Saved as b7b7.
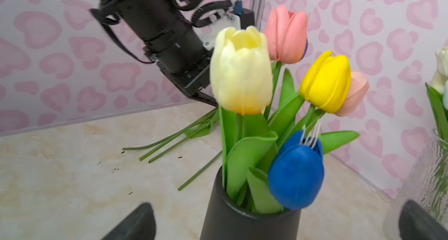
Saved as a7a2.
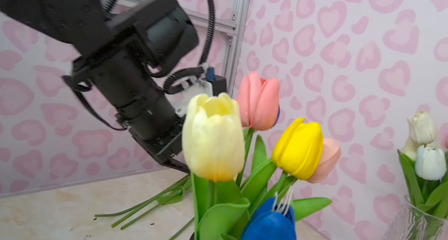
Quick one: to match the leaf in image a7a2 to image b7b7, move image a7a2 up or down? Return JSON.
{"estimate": "up"}

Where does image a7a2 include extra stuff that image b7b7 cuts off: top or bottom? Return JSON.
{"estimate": "top"}

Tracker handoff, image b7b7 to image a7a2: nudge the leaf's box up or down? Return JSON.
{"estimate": "down"}

